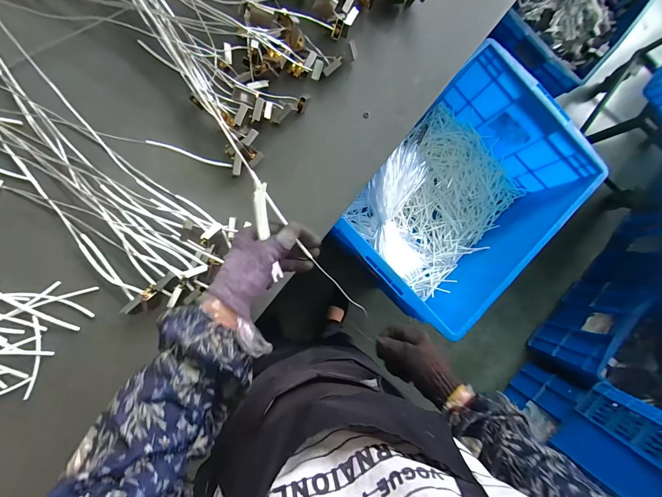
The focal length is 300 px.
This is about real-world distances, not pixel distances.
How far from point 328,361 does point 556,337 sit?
0.897 metres

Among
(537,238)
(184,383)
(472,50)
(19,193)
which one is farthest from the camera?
(537,238)

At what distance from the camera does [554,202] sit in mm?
700

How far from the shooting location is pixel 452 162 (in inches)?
31.66

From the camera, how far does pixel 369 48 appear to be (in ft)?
1.683

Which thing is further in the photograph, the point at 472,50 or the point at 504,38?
the point at 504,38

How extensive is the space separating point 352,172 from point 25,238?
1.677ft

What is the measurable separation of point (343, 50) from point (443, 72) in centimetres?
18.0

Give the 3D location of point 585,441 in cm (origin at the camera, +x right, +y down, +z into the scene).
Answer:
(72.7, 55.3, 85.5)

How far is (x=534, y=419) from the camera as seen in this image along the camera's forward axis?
1.000m

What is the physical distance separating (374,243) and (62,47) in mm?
661

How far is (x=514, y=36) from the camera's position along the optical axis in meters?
0.986

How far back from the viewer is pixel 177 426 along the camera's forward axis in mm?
295

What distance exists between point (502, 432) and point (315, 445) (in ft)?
0.848

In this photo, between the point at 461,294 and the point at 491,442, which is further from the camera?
the point at 461,294

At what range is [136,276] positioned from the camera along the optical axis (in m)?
0.458

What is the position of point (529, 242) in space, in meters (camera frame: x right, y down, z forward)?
(0.432, -0.013, 0.649)

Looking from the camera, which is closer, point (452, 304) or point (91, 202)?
point (91, 202)

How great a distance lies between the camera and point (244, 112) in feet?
1.431

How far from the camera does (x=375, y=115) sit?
20.07 inches

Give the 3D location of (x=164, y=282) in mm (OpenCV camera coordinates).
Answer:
(-250, 50, 449)

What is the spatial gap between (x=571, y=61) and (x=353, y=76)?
101.7 cm

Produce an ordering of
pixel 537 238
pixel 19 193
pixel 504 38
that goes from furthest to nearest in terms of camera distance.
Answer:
pixel 504 38 → pixel 537 238 → pixel 19 193
